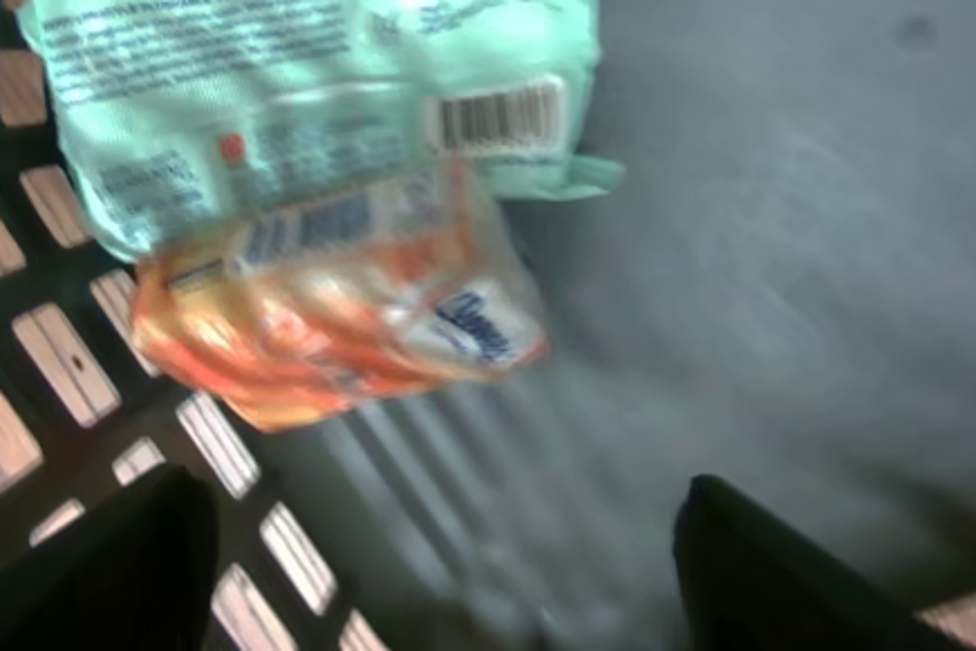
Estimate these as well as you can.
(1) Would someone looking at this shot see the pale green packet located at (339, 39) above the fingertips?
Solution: Yes.
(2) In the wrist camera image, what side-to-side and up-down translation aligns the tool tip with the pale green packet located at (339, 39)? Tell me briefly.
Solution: Shift 2.0 cm to the left and 4.6 cm up.
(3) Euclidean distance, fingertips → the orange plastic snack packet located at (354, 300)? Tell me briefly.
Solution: About 4.7 cm straight-line.
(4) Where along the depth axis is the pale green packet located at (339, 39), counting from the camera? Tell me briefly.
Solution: Looks like 14.7 cm.
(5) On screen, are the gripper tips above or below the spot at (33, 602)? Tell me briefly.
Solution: In the picture, the gripper tips are above the spot at (33, 602).
